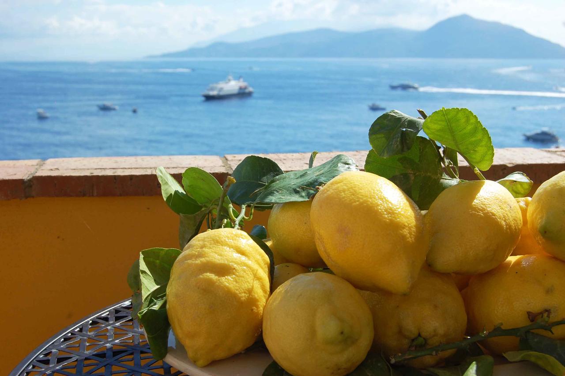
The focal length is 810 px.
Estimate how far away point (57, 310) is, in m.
1.133
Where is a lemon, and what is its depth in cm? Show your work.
Position in the image: (217, 294)
Endpoints: (201, 366), (231, 228)
Span in pixels = √((231 - 201)² + (366 - 228)²) = 141 px
True span ≈ 10.2 cm
Depth = focal length × true span / span in pixels = 810 × 10.2 / 141 = 58.6 cm
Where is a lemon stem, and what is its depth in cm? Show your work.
Position in the image: (221, 200)
Endpoints: (215, 228), (229, 176)
Span in pixels = √((229 - 215)² + (228 - 176)²) = 54 px
True span ≈ 4.4 cm
Depth = focal length × true span / span in pixels = 810 × 4.4 / 54 = 66.0 cm
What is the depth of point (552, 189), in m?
0.598
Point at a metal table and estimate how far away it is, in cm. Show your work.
Position in the image: (96, 348)
Endpoints: (9, 374), (147, 343)
Span in pixels = √((147 - 9)² + (374 - 343)²) = 141 px
True span ≈ 13.2 cm
Depth = focal length × true span / span in pixels = 810 × 13.2 / 141 = 75.8 cm
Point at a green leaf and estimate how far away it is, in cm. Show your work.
Position in the image: (303, 181)
Endpoints: (254, 200), (354, 161)
Span in pixels = √((354 - 254)² + (200 - 161)²) = 107 px
True span ≈ 8.7 cm
Depth = focal length × true span / span in pixels = 810 × 8.7 / 107 = 65.9 cm
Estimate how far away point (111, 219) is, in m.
1.108
